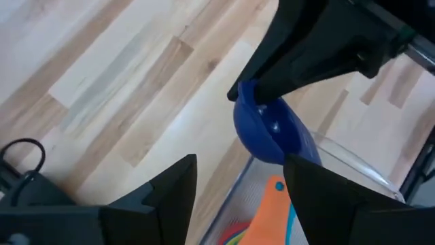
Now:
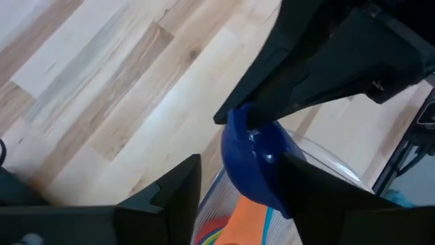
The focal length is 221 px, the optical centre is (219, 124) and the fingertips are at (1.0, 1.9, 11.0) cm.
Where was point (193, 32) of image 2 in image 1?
[211, 44]
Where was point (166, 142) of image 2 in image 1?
[187, 148]
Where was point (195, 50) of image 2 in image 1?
[213, 61]
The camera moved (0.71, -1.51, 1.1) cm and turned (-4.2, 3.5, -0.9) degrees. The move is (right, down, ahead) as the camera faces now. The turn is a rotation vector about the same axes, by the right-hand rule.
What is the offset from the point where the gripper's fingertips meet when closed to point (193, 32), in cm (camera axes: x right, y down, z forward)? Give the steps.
Same point in image 1: (211, 44)
Lens distortion: small
Without the rotation = (211, 44) rotated by (4.2, -3.5, 0.9) degrees = (198, 25)
Shift in y = 25 − 32 = -7 px, too small to triangulate
Depth by eye ≈ 32.1 cm
Right of the camera = (x − centre x) × depth / focal length = (193 − 219) × 32.1 / 221 = -3.8 cm
Down from the camera = (y − centre y) × depth / focal length = (32 − 124) × 32.1 / 221 = -13.4 cm
Offset = (right, down, depth) − fingertips = (-3.8, -13.4, 32.1) − (1.0, 1.9, 11.0) = (-4.8, -15.3, 21.1) cm
Between the fingers? no
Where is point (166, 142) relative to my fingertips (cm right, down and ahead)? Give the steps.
Same point in image 1: (187, 148)
Lens distortion: small
Without the rotation = (187, 148) rotated by (4.2, -3.5, 0.9) degrees = (173, 131)
Shift in y = 131 − 142 = -11 px
Pixels from centre = 131 − 124 = 7 px
Depth = (focal length × move down − pixels from centre × move ahead) / shift = (221 × (-1.51) − 7 × 1.1) / (-11) = (-333.71 − 7.7) / (-11) = -341.41 / (-11) = 31.0 cm
Right of the camera = (x − centre x) × depth / focal length = (166 − 219) × 31.0 / 221 = -7.4 cm
Down from the camera = (y − centre y) × depth / focal length = (142 − 124) × 31.0 / 221 = 2.5 cm
Offset = (right, down, depth) − fingertips = (-7.4, 2.5, 31.0) − (1.0, 1.9, 11.0) = (-8.4, 0.6, 20.0) cm
Between the fingers? no
